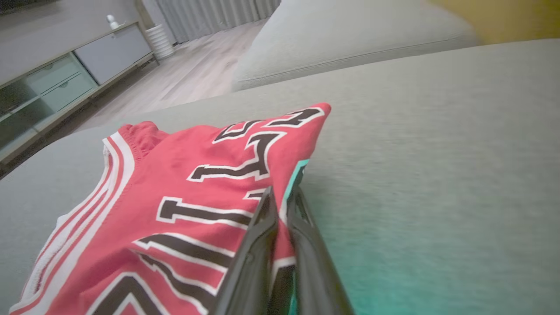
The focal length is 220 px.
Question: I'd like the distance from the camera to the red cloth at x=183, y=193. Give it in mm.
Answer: Approximately 123 mm.

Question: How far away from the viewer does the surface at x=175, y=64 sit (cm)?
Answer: 238.6 cm from the camera.

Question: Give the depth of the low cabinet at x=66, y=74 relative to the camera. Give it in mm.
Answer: It's 1642 mm away.

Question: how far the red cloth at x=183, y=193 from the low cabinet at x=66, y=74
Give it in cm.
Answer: It's about 239.3 cm.

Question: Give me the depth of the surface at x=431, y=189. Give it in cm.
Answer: Close to 13.3 cm.

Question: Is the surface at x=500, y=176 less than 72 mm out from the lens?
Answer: No.

